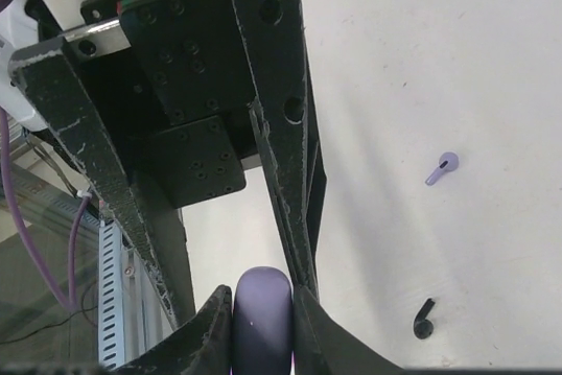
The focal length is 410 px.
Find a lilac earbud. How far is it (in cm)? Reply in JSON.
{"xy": [448, 163], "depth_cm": 33.7}
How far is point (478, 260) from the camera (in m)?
0.308
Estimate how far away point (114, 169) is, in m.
0.149
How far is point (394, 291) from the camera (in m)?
0.327
